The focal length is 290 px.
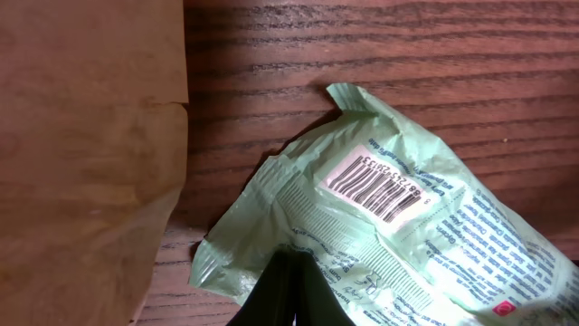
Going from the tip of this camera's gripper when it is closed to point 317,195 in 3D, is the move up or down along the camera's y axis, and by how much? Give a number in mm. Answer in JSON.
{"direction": "up", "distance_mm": 25}

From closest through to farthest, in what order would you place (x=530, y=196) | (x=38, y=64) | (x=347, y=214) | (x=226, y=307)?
(x=38, y=64) < (x=347, y=214) < (x=226, y=307) < (x=530, y=196)

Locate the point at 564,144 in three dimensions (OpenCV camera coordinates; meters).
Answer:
(0.113, -0.008, 0.120)

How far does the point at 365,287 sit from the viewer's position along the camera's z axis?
0.294ft

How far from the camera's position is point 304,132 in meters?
0.09

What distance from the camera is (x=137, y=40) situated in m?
0.07

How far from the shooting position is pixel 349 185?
0.08 meters

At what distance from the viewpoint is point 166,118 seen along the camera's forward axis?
7.3 cm

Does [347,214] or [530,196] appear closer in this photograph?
[347,214]

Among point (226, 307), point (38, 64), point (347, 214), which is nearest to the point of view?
point (38, 64)

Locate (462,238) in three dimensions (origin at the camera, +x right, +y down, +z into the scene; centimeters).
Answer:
(5.0, 2.2, 8.6)

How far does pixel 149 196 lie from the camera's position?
3.13 inches

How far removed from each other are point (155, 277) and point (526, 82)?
0.14 meters

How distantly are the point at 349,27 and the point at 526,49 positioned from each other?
65mm

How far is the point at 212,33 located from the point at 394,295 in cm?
9.0

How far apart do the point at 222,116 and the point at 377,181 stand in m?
0.05

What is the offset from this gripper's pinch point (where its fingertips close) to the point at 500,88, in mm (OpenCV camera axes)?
(73, -60, 5)

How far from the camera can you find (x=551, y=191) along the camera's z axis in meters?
0.13

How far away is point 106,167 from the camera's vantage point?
0.07m

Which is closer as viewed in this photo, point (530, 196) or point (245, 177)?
point (245, 177)

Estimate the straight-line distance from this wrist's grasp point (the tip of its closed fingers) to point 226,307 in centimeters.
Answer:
3.1

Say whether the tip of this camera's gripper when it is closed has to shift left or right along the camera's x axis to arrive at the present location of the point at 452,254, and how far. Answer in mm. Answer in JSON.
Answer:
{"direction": "right", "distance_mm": 49}

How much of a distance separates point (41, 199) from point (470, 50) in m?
0.12

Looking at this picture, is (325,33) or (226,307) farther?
(226,307)

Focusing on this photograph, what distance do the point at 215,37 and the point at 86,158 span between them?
4.3 cm

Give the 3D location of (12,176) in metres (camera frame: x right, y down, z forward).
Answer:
(-0.061, 0.003, 0.064)

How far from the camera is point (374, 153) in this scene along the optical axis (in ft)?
0.26
